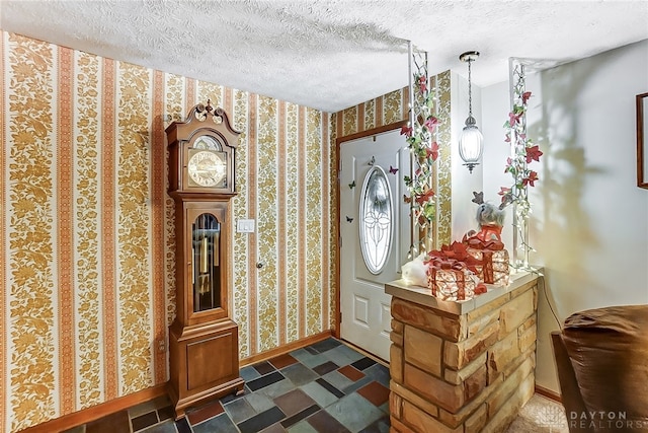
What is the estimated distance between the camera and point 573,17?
146cm

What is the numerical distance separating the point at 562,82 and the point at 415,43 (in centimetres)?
108

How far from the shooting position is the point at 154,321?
6.74 ft

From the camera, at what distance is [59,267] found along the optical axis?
5.72 ft

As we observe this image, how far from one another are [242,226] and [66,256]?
1101 millimetres

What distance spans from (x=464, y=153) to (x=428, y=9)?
33.8 inches

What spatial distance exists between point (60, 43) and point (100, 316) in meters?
1.65

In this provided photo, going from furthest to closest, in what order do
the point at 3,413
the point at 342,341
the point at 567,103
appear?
the point at 342,341, the point at 567,103, the point at 3,413

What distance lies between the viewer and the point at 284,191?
2.66 meters

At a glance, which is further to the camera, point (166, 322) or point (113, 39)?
point (166, 322)

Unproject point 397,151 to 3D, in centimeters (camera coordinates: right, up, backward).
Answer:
(60, 53, -239)

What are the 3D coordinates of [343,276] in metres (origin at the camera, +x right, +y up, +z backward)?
(0.20, -0.59, -2.91)

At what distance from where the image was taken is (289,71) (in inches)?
81.4

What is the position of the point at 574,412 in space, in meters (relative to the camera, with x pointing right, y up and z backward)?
(0.84, -0.66, -0.99)

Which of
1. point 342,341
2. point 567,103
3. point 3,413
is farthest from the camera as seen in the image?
point 342,341

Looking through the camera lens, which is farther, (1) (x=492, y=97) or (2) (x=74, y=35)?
(1) (x=492, y=97)

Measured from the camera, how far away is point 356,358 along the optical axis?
2574 mm

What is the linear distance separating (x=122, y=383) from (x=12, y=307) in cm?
78

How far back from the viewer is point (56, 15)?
146cm

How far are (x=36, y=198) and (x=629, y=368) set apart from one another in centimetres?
272

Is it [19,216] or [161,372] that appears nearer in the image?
[19,216]

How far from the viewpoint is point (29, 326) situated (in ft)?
5.46

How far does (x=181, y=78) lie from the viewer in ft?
7.06
